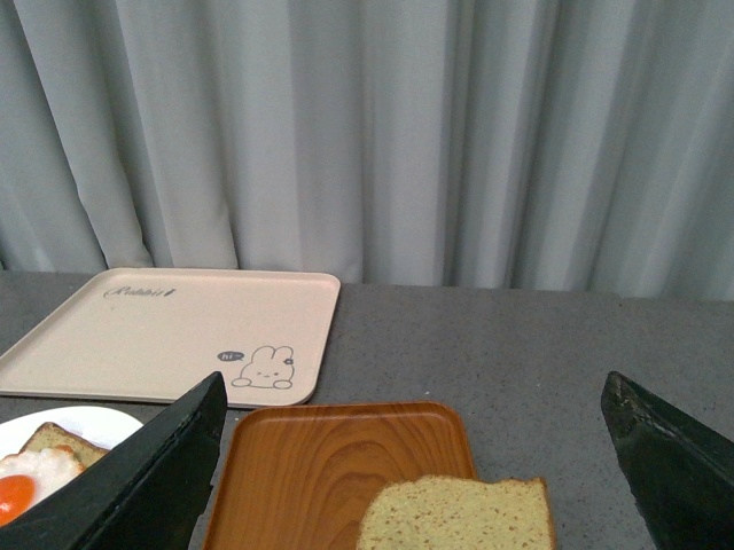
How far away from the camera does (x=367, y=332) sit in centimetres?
58.7

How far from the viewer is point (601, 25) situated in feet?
1.69

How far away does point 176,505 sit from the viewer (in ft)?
0.26

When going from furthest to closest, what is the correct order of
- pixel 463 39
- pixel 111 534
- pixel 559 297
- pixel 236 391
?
pixel 559 297 → pixel 463 39 → pixel 236 391 → pixel 111 534

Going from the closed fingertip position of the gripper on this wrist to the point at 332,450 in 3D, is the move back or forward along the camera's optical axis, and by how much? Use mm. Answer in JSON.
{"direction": "forward", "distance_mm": 327}

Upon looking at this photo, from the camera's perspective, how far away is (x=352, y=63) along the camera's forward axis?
0.55 meters

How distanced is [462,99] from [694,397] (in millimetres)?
432

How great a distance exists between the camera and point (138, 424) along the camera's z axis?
0.42m

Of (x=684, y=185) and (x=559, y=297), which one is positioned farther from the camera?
(x=559, y=297)

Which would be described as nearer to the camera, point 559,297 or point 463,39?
point 463,39

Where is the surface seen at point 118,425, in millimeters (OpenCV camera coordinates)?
(-232, 136, 423)

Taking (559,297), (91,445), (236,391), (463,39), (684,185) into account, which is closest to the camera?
(91,445)

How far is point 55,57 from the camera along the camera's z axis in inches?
20.88

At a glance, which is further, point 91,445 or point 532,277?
point 532,277

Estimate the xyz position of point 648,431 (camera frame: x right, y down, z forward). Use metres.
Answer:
(0.052, 0.028, 0.084)

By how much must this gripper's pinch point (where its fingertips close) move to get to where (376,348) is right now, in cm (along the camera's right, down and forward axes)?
(0.3, 6.1, 45.9)

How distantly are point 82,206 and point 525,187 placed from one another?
63.5 cm

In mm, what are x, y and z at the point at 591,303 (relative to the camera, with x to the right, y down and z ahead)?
(316, 32, 643)

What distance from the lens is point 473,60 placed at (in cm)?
56.3

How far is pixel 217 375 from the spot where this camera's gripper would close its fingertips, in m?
0.04

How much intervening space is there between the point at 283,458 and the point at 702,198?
61.1 centimetres

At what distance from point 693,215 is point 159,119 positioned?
70.2cm

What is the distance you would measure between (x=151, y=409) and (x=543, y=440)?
39.8cm

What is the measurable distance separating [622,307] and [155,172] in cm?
66.2

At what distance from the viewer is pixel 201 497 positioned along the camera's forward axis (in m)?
0.09

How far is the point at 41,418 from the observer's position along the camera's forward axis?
0.44m

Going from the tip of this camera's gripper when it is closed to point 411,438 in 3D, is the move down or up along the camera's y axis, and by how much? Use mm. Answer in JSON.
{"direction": "down", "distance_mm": 130}
